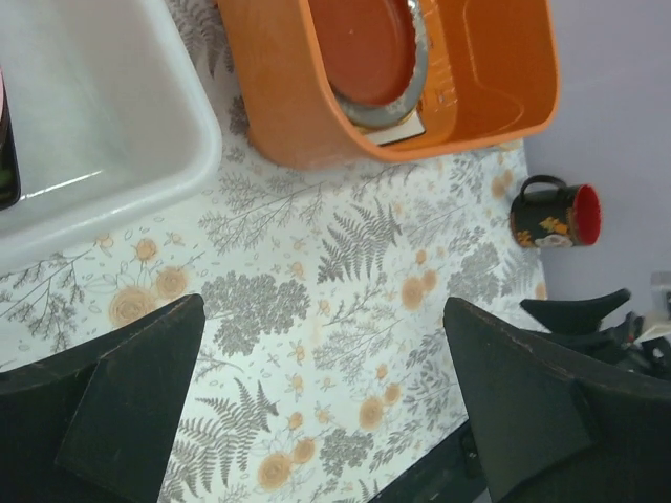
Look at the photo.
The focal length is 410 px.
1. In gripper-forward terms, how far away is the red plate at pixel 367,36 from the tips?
About 405 mm.
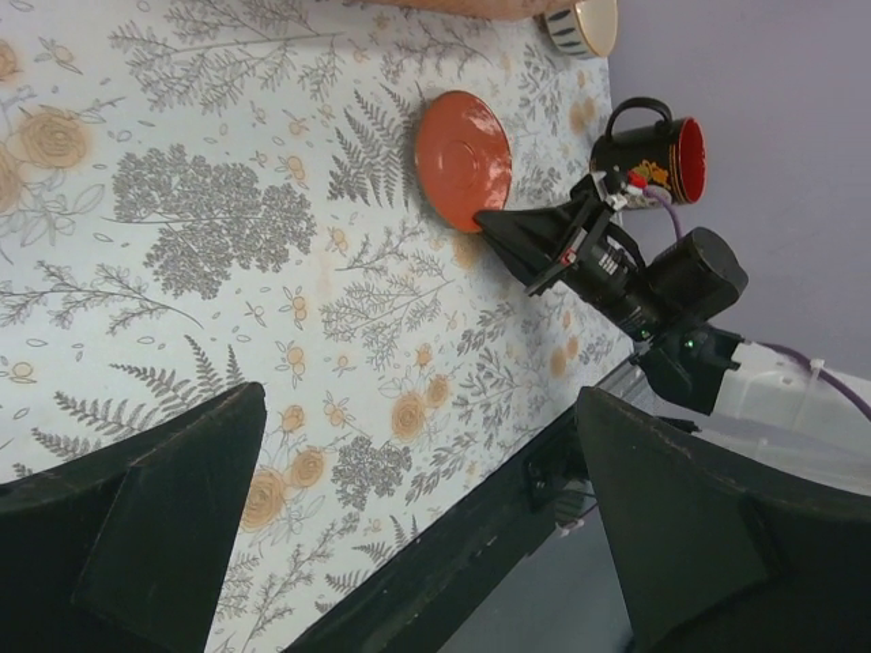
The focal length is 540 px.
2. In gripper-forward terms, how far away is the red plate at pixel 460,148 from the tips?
About 348 mm.
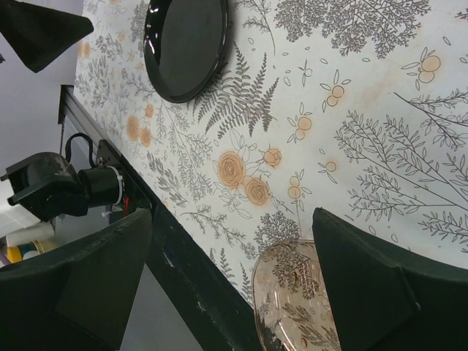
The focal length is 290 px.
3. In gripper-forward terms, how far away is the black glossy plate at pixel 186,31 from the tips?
About 262 mm.
